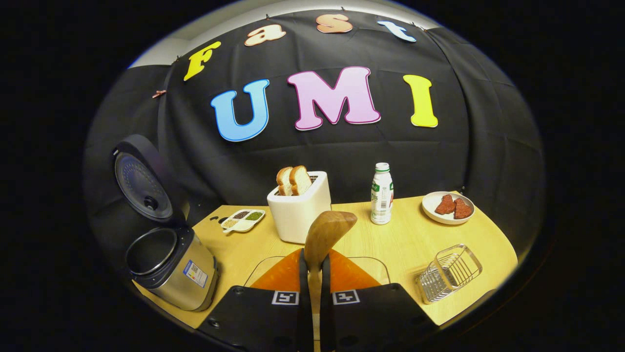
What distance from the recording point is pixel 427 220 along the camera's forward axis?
0.365m

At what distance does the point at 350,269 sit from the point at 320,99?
25.03 inches

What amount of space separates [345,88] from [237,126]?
1.652 ft

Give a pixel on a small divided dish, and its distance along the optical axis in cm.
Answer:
(242, 220), 52.4 cm

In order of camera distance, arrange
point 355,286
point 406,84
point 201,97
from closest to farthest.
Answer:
point 355,286
point 406,84
point 201,97

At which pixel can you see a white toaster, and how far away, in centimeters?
[299, 205], 34.6 centimeters

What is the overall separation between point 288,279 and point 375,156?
24.06 inches

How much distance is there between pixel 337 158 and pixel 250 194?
0.446 m

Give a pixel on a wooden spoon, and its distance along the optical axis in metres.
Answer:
(328, 231), 0.094 metres

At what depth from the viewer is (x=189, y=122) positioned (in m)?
0.551

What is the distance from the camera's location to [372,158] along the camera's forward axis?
1.970 ft

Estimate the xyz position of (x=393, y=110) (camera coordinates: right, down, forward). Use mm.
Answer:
(336, -324, 525)

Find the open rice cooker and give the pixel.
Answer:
(168, 264)

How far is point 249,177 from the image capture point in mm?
677

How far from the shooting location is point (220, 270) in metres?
0.283

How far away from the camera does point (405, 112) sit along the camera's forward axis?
0.519 m

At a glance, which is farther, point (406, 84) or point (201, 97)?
point (201, 97)

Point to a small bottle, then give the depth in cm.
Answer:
(382, 194), 38.1 cm

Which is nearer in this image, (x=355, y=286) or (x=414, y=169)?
(x=355, y=286)

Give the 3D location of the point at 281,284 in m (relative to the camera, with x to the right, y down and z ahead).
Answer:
(-0.020, 0.074, 0.074)

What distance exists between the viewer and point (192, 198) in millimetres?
650

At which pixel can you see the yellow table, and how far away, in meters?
(406, 240), 0.319 meters

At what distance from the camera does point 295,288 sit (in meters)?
0.071
